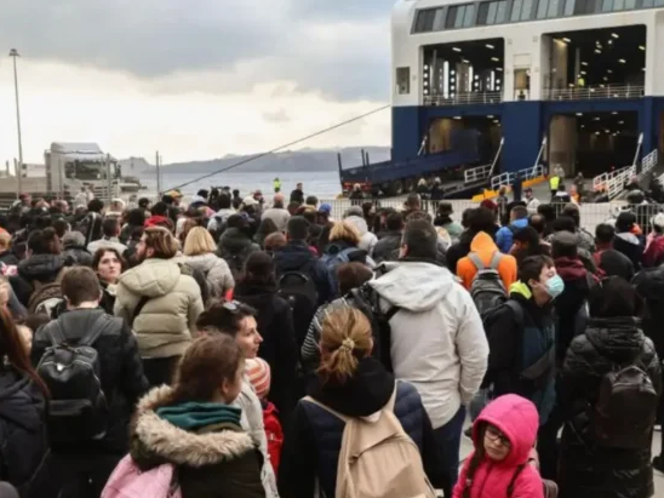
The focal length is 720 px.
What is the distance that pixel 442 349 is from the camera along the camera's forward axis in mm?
4011

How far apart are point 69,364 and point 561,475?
2636mm

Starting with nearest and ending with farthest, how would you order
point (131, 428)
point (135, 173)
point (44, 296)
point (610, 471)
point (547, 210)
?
point (131, 428)
point (610, 471)
point (44, 296)
point (547, 210)
point (135, 173)

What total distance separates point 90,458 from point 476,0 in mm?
35173

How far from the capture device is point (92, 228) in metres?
10.00

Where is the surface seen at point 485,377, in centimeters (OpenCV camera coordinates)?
(99, 83, 461)

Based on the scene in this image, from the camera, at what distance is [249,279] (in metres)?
5.01

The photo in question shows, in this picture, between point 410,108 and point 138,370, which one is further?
point 410,108

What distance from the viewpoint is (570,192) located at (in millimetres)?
27540

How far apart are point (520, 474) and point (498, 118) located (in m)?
36.8

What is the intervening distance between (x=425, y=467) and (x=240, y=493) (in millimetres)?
905

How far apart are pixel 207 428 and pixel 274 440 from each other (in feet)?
6.15

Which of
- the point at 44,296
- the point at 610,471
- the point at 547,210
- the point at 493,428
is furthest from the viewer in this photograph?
the point at 547,210

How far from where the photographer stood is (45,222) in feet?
31.7

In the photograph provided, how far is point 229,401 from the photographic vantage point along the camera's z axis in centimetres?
272

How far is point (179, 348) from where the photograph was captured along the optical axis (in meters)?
4.90

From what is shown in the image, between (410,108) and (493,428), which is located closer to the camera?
(493,428)

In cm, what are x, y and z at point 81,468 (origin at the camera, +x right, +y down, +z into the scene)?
(-136, 119, 406)

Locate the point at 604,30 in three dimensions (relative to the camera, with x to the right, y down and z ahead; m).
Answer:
(12.56, -10.08, 32.64)

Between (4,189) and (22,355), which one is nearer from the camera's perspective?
(22,355)

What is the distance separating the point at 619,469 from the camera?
12.0 ft

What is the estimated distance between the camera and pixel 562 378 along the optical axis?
3930mm

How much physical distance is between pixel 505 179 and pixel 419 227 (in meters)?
30.9
